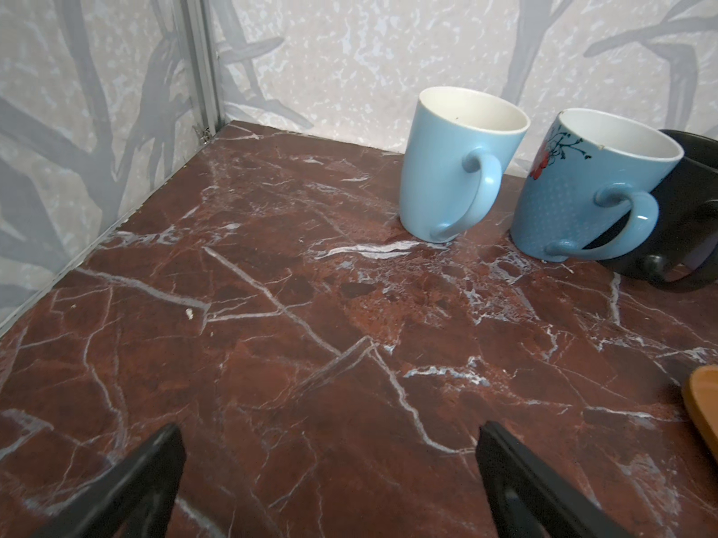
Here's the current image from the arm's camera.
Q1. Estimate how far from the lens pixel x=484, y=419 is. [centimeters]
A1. Its depth is about 18.8 centimeters.

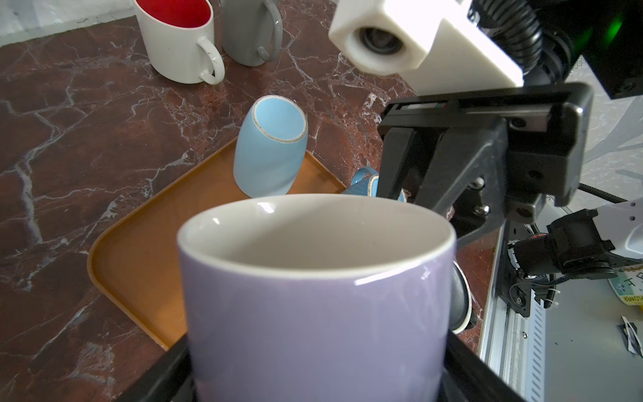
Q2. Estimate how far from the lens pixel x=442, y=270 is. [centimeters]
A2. Its depth is about 6.2 centimeters.

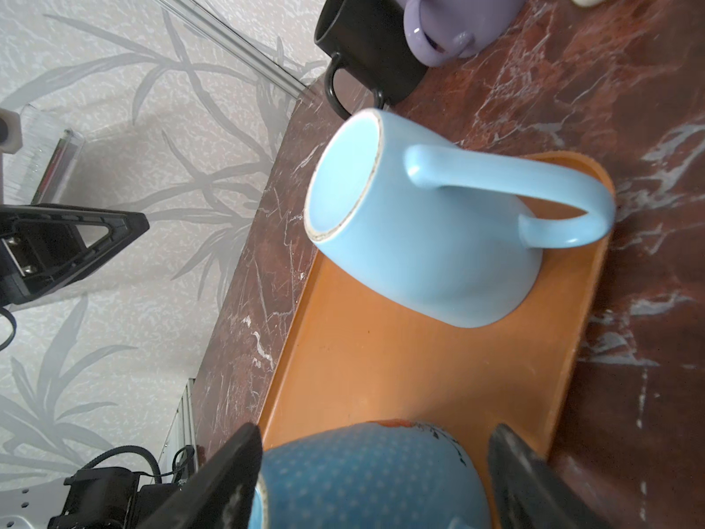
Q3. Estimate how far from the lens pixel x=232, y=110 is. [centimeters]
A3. Its depth is about 71.7 centimeters.

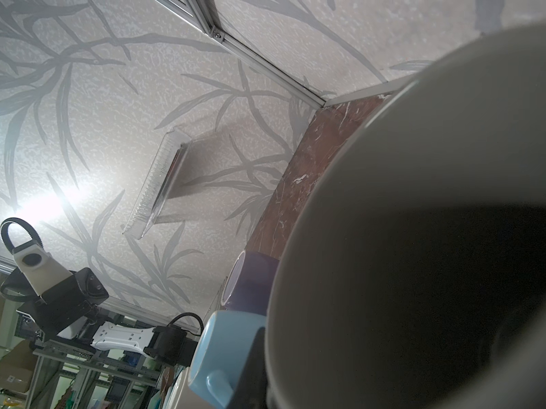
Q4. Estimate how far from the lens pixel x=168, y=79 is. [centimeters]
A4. Its depth is about 74.9 centimeters.

